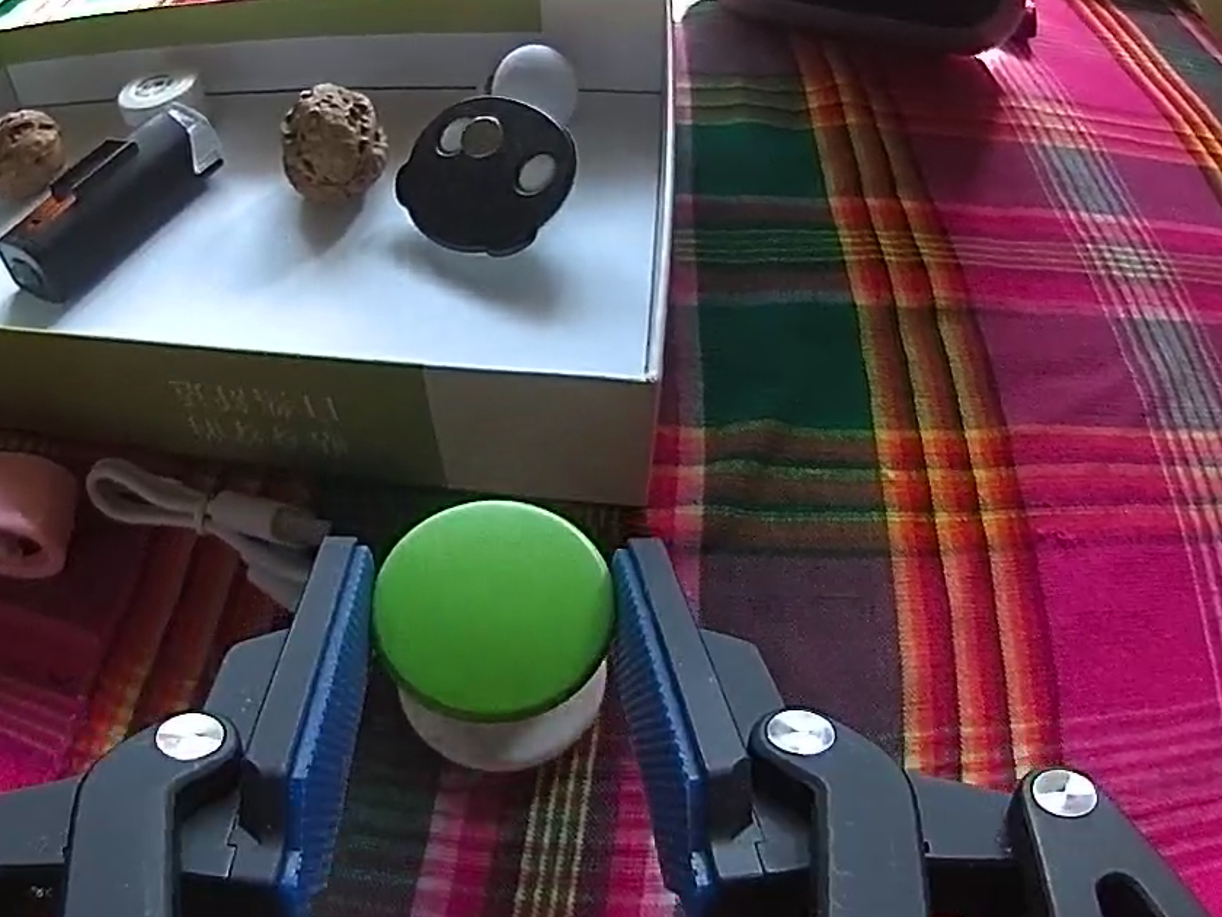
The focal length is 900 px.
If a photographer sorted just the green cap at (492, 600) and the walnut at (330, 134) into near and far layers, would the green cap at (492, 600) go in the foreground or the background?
the foreground

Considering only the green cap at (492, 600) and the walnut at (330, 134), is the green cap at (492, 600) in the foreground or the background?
the foreground

